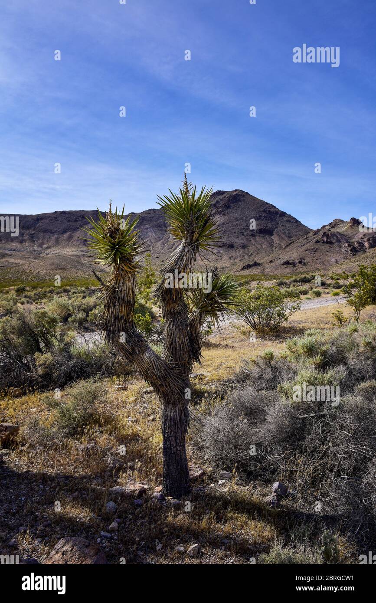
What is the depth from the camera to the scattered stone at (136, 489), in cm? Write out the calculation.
Edge pixels: (124, 487), (147, 491)
Physical size across the view ≈ 34.6 cm
Size in the image = sqrt((147 - 124)^2 + (491 - 487)^2) = 23 px
Focal length ≈ 330 px
Distance from the camera = focal length * physical size / size in the image = 330 * 34.6 / 23 = 496.4 cm
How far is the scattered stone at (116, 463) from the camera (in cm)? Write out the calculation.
Edge pixels: (107, 463), (124, 463)
Physical size across the view ≈ 30.5 cm
Size in the image = 124 - 107 = 17 px
Distance from the camera = focal length * physical size / size in the image = 330 * 30.5 / 17 = 592.1 cm
